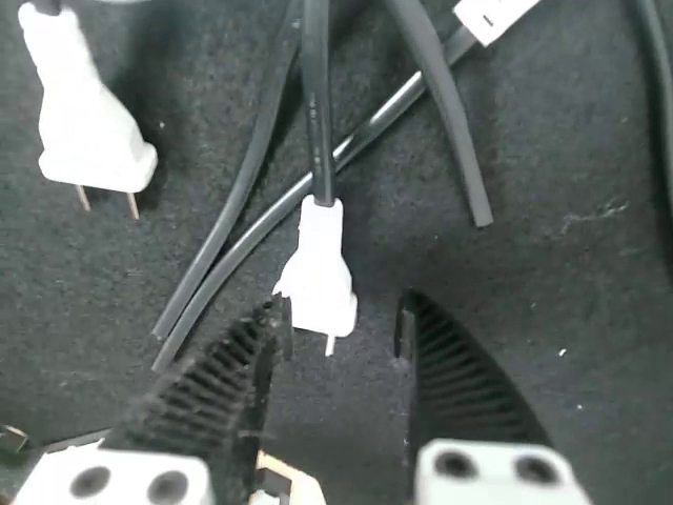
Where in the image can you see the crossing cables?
[249,241]

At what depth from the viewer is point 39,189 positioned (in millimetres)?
122

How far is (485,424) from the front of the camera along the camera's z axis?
8.5 centimetres

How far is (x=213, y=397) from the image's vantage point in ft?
0.308

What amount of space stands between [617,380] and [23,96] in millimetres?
178

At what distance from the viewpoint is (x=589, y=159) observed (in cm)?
11.0

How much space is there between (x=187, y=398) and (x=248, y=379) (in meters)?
0.012

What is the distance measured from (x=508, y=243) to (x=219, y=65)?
8.2 centimetres

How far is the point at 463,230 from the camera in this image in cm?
12.2

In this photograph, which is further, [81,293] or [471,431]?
[81,293]

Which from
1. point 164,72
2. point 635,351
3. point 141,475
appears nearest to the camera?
point 141,475

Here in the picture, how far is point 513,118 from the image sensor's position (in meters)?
0.106

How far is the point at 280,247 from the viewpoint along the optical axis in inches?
5.01

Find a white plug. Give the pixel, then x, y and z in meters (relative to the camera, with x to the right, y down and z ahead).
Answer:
[317, 276], at (-0.008, 0.006, 0.117)

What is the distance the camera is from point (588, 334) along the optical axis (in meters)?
0.136

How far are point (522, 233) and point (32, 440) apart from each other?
18.6 cm

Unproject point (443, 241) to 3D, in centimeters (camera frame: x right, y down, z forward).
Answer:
(2.5, -0.3, 12.3)

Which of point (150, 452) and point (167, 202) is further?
point (167, 202)

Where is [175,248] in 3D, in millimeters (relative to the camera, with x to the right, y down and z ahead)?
(-47, -1, 129)
